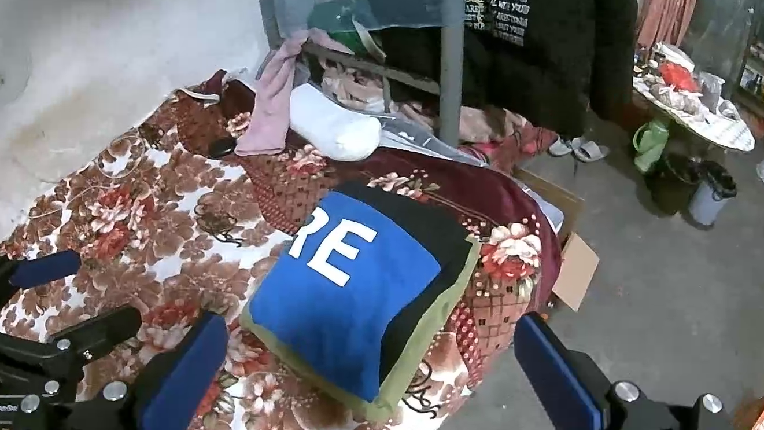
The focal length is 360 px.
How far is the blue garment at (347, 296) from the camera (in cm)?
54.2
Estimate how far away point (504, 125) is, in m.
0.90
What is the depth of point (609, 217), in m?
1.46
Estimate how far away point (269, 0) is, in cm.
112.3
